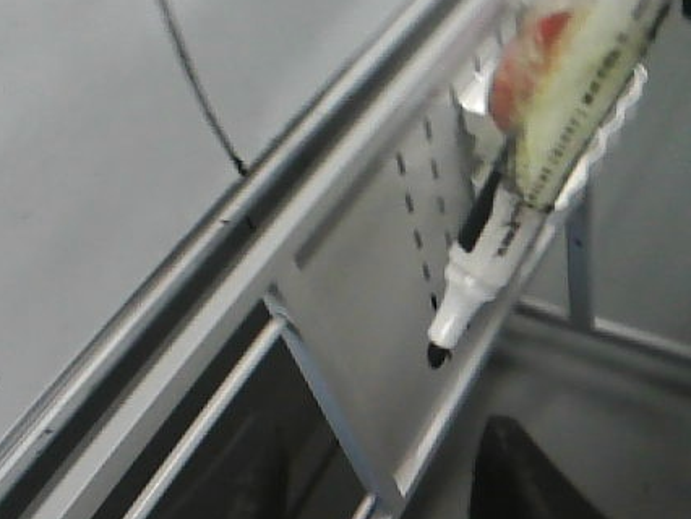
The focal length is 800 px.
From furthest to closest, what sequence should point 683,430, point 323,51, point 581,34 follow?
point 683,430, point 323,51, point 581,34

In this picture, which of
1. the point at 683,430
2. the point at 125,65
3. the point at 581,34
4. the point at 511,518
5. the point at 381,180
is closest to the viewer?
the point at 511,518

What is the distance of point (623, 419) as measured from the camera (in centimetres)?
113.9

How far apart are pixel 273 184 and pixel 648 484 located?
85.0 centimetres

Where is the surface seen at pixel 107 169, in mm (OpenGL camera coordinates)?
(-98, 37, -337)

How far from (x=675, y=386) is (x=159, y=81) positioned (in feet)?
3.327

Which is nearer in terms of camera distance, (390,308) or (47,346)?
(47,346)

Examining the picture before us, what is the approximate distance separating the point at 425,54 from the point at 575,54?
1.331 feet

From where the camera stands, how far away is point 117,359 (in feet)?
1.209

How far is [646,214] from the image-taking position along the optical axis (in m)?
1.370

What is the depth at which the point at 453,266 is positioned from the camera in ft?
0.545

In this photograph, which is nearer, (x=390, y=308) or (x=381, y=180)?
(x=381, y=180)

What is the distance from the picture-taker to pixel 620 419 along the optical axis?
3.739 ft

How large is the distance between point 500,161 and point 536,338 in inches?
45.08

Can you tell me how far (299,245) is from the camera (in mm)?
463

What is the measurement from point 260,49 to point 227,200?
0.076m

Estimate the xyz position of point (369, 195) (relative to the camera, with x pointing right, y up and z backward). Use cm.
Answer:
(1.6, 4.3, -53.2)

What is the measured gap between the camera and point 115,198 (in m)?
0.345

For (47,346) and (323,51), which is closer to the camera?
(47,346)

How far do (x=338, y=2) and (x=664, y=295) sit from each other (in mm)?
985

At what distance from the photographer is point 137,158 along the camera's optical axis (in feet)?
1.141

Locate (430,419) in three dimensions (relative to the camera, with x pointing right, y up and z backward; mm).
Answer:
(78, -147, -734)

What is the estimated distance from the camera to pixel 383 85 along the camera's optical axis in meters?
0.509
